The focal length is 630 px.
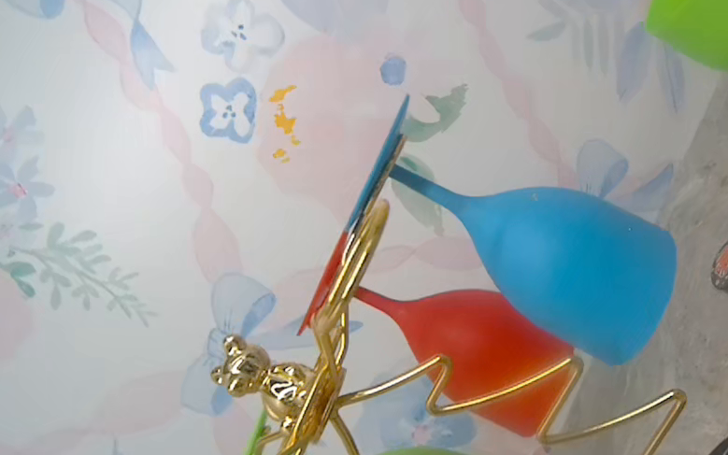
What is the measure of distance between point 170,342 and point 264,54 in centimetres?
29.3

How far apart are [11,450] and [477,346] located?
21.60 inches

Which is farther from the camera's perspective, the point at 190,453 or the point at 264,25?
the point at 190,453

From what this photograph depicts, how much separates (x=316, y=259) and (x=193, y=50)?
0.749 feet

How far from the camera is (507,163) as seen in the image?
68.7cm

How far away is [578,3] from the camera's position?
65.9 centimetres

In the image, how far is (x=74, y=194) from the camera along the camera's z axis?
71.9 centimetres

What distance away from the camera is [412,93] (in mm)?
685

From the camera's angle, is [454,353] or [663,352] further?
[663,352]

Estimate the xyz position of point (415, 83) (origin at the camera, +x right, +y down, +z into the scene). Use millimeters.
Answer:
(61, -144, 683)

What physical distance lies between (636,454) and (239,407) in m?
0.421

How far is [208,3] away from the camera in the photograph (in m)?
0.687

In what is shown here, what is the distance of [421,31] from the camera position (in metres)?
0.676

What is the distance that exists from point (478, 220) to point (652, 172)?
0.438 metres

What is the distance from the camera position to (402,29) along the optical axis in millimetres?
677

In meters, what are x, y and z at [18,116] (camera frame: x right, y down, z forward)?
(-0.309, -0.101, 0.713)

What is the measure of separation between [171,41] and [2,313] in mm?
296

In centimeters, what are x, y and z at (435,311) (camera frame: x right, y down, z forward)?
(5.0, 5.2, 41.6)

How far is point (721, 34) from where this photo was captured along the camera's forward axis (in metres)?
0.393

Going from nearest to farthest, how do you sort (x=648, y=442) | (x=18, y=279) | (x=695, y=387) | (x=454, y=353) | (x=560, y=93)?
(x=454, y=353)
(x=695, y=387)
(x=648, y=442)
(x=560, y=93)
(x=18, y=279)

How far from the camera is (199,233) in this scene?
2.352ft

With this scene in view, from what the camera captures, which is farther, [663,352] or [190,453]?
[190,453]

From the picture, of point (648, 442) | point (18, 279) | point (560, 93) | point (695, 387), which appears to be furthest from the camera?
point (18, 279)
